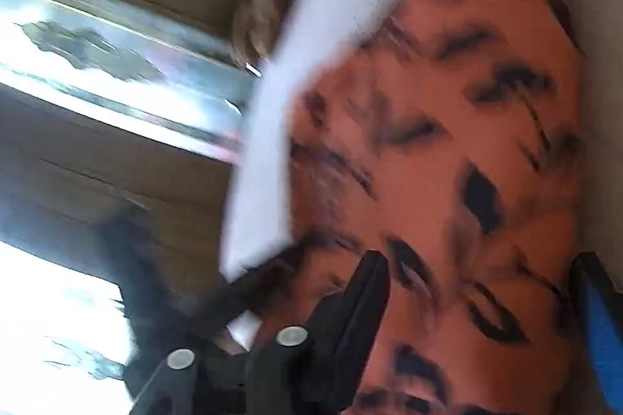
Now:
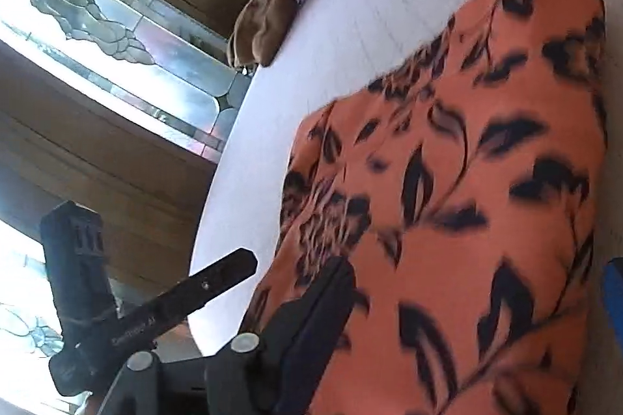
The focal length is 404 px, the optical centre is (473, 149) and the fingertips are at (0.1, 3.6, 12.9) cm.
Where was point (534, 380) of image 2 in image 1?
[509, 287]
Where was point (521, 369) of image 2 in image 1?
[493, 275]
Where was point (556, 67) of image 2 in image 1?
out of view
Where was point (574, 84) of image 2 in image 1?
out of view
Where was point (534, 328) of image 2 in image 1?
[505, 229]
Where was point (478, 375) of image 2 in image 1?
[457, 293]
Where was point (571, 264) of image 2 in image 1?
[541, 160]
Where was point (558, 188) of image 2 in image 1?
[513, 86]
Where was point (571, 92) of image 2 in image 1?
out of view
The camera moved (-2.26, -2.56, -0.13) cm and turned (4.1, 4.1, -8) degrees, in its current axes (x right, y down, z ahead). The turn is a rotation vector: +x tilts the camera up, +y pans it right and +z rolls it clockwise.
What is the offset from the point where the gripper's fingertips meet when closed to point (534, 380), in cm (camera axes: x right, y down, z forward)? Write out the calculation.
Same point in image 1: (509, 287)
Lens distortion: too large to triangulate
Depth ~ 11.1 cm
Right of the camera ~ 1.9 cm
Down from the camera ~ 7.3 cm
Offset = (right, down, depth) - fingertips = (1.9, 7.3, 11.1) - (0.1, 3.6, 12.9) = (1.8, 3.7, -1.8) cm
Would closing now pinch that exact spot? no
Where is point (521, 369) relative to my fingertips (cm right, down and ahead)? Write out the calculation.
Same point in image 1: (493, 275)
Lens distortion: too large to triangulate
Depth ~ 11.2 cm
Right of the camera ~ 1.5 cm
Down from the camera ~ 6.9 cm
Offset = (right, down, depth) - fingertips = (1.5, 6.9, 11.2) - (0.1, 3.6, 12.9) = (1.4, 3.3, -1.7) cm
Would closing now pinch that exact spot? no
